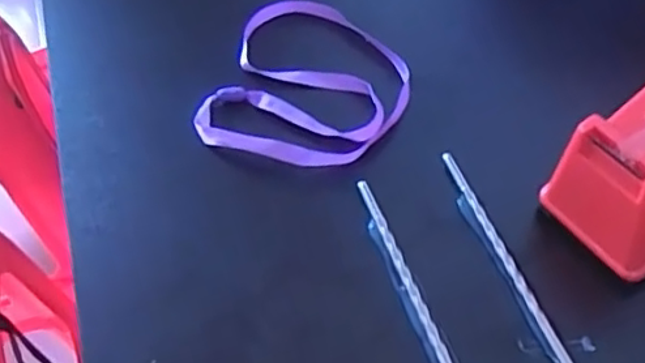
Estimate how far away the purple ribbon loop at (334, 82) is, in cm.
45.1
